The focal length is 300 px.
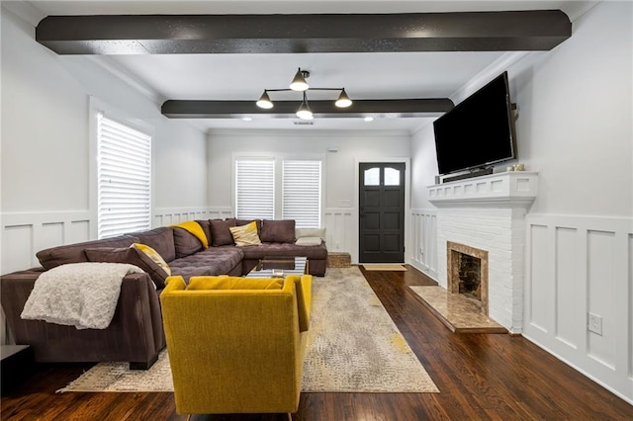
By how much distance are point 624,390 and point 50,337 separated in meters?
3.86

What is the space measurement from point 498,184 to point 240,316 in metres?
2.66

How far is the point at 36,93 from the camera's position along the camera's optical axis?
7.82 feet

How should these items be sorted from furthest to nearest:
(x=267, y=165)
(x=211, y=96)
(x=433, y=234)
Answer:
(x=267, y=165)
(x=433, y=234)
(x=211, y=96)

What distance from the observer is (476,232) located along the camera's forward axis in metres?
3.38

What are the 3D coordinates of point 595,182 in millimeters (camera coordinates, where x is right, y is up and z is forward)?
(1975, 199, 2092)

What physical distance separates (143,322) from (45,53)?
2388 millimetres

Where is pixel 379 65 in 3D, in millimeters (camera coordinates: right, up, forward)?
(676, 1559, 3184)

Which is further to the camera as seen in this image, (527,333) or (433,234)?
(433,234)

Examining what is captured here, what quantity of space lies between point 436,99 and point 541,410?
3.68 metres

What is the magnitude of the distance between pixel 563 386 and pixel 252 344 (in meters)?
2.14

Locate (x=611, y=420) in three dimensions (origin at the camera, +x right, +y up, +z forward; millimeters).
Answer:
(1692, -1205, 1696)

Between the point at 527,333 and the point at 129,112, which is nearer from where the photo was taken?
the point at 527,333

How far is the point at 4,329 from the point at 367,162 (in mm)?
5450

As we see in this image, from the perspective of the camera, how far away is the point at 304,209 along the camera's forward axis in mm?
6070

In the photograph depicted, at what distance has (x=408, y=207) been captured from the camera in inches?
238

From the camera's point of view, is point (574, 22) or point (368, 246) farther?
point (368, 246)

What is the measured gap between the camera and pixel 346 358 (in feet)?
7.64

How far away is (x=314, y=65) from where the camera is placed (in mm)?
3186

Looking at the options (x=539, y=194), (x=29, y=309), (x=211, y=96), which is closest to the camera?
(x=29, y=309)

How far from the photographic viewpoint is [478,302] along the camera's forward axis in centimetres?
357

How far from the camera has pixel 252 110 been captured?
4320mm

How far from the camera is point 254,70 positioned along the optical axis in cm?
332
